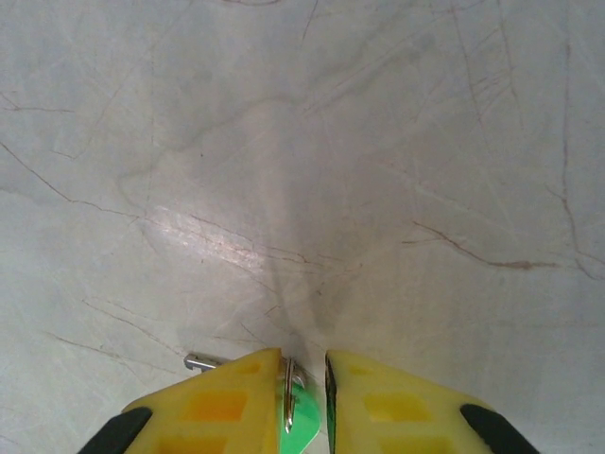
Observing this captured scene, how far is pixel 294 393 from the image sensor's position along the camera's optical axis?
0.099 metres

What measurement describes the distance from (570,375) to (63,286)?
135mm

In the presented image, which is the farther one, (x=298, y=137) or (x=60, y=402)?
(x=60, y=402)

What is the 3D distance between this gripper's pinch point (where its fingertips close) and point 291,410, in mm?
14

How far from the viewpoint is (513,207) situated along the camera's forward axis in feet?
0.243

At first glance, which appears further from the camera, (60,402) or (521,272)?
(60,402)

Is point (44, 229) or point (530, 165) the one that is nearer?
point (530, 165)

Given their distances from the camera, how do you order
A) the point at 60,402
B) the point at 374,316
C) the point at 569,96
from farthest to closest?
the point at 60,402 → the point at 374,316 → the point at 569,96

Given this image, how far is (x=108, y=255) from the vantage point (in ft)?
0.337

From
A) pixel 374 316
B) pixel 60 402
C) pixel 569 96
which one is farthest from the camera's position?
pixel 60 402

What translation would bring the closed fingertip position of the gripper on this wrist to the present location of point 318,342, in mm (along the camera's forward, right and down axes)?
(3, 4, -6)

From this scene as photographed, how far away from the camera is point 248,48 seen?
0.249 feet

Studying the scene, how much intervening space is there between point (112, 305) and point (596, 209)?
12.1cm

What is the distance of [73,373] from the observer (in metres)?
0.123

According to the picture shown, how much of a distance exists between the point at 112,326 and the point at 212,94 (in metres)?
0.076

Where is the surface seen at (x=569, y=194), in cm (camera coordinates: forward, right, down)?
(7.1, 5.2, -0.7)

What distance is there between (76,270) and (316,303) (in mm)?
71

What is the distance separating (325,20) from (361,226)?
0.139ft

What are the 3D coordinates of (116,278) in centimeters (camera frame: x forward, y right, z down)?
(10.4, -5.1, 1.4)

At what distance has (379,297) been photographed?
0.286ft

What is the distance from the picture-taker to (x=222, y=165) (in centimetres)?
8.6

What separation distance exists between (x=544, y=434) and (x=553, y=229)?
0.053 metres

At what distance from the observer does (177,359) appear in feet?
0.359

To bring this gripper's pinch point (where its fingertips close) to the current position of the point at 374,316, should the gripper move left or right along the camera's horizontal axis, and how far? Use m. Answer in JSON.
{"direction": "right", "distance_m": 0.017}

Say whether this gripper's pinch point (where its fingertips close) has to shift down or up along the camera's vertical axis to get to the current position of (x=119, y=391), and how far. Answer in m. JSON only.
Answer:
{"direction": "down", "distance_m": 0.018}

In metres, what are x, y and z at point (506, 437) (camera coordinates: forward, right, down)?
(0.055, 0.031, 0.031)

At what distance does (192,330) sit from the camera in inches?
4.10
